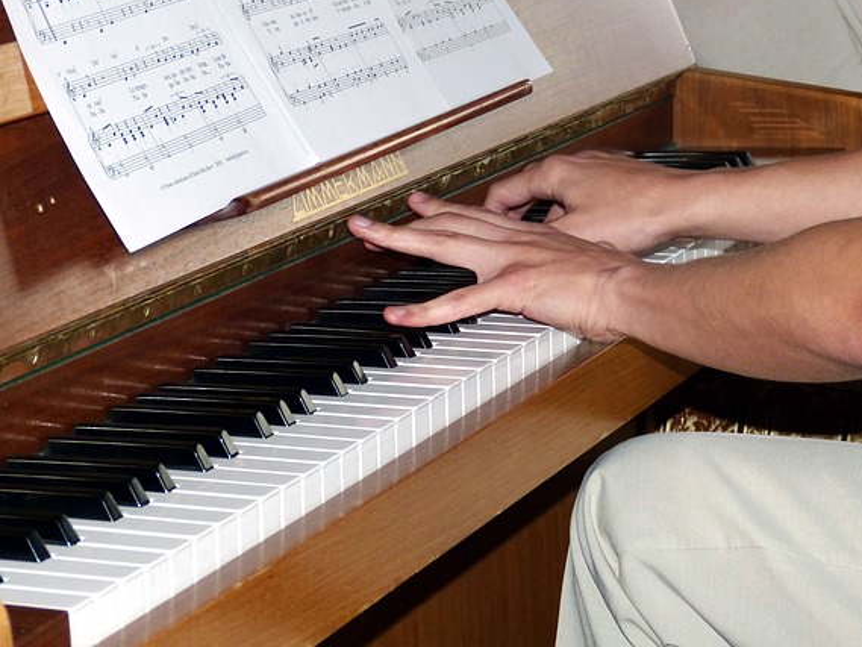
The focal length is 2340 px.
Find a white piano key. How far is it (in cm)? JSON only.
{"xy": [373, 409], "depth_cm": 126.9}
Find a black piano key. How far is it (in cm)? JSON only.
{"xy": [162, 435], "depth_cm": 122.2}
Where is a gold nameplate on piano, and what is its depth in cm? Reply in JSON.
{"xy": [347, 187], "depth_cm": 145.3}
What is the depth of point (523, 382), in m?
1.36
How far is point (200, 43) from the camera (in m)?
1.35
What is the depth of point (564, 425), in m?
1.38
